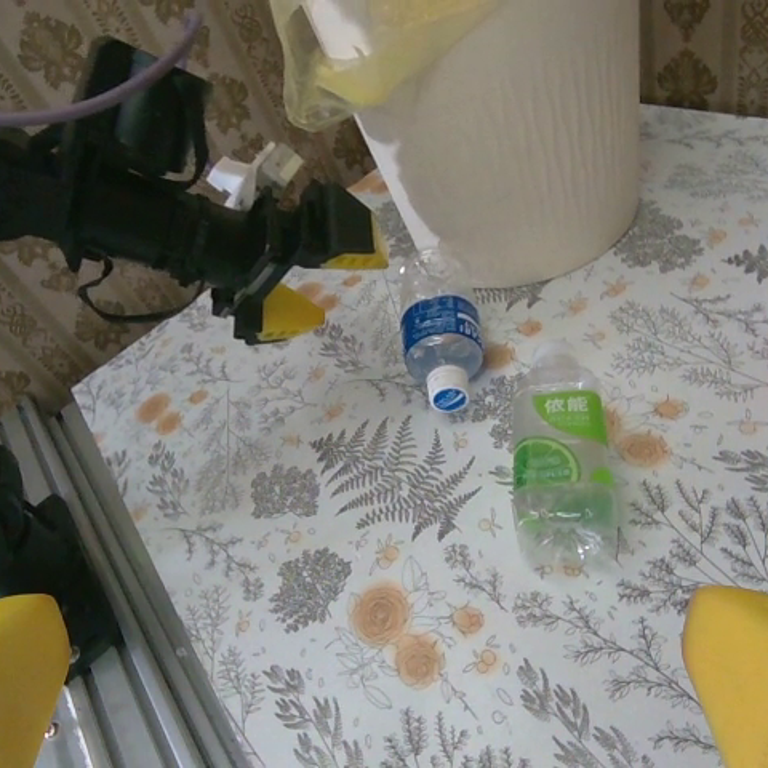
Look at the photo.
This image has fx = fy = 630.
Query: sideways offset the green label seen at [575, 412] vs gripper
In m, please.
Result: 0.129 metres right
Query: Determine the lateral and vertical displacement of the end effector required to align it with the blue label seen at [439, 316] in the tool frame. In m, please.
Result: 0.057 metres right / 0.086 metres down
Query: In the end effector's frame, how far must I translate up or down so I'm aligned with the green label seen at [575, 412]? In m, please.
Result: 0.107 metres down
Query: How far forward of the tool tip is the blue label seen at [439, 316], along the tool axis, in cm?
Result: 39.2 centimetres
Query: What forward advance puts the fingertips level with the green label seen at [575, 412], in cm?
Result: 27.2 centimetres
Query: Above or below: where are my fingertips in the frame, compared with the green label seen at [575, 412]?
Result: below
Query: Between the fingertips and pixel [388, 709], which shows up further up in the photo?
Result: the fingertips
